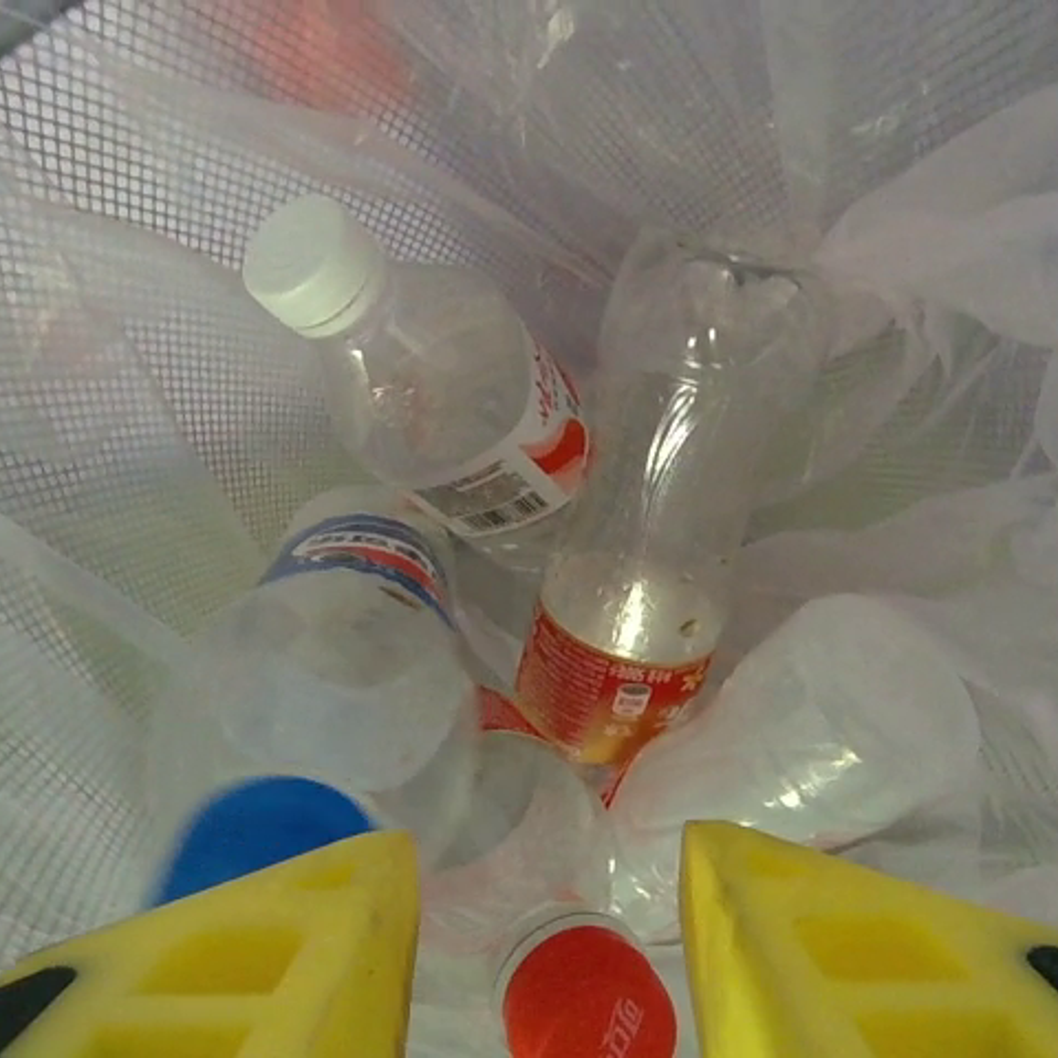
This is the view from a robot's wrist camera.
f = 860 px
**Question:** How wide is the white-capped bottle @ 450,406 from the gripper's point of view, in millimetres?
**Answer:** 55

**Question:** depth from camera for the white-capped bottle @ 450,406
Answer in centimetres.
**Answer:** 20.8

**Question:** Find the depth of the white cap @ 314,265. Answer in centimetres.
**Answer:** 17.8

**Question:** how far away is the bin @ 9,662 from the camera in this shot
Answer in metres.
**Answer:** 0.189

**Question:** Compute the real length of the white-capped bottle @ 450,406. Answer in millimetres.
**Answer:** 104

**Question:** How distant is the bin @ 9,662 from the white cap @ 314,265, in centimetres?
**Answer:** 11.1

